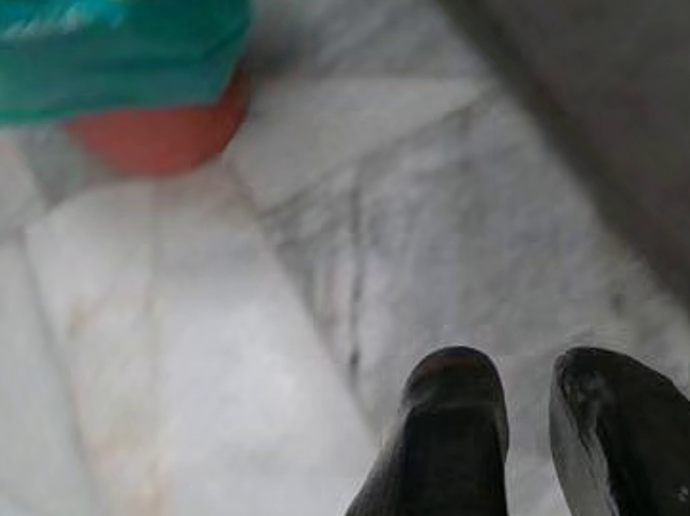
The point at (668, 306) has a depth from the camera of 71.1 cm.
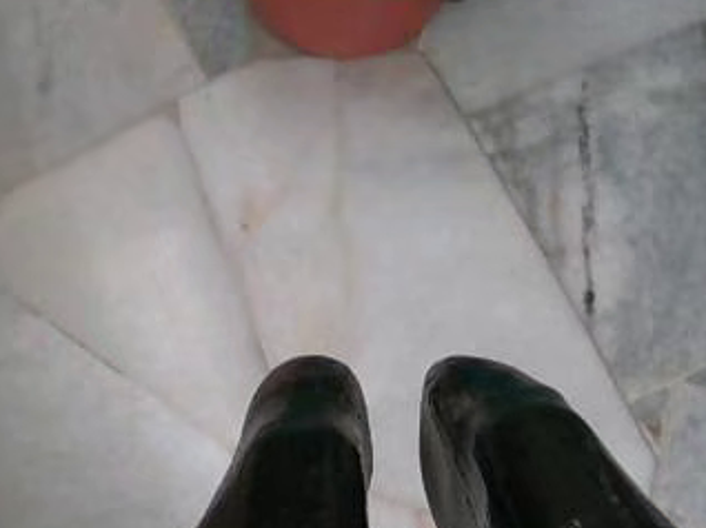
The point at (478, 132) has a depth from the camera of 82.6 cm.
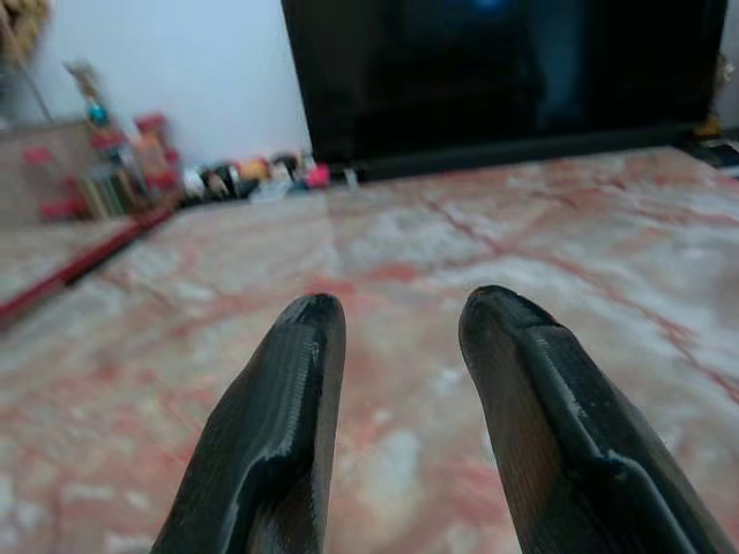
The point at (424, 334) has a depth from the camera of 39.6 cm.
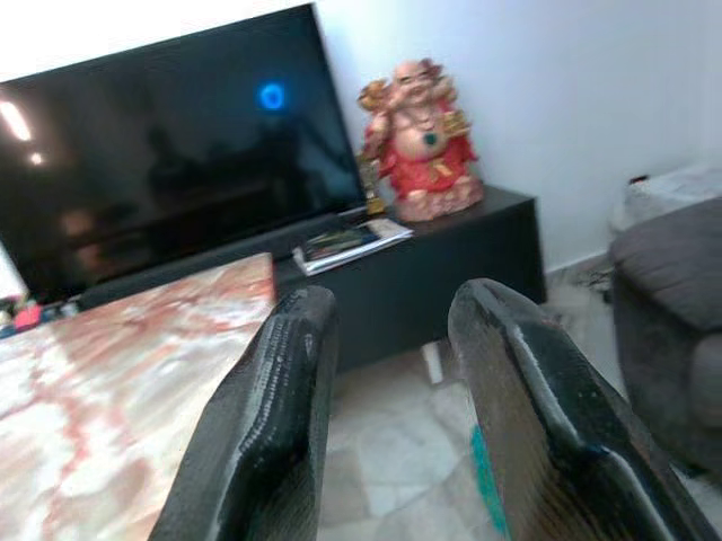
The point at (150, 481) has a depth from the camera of 34.0 cm.
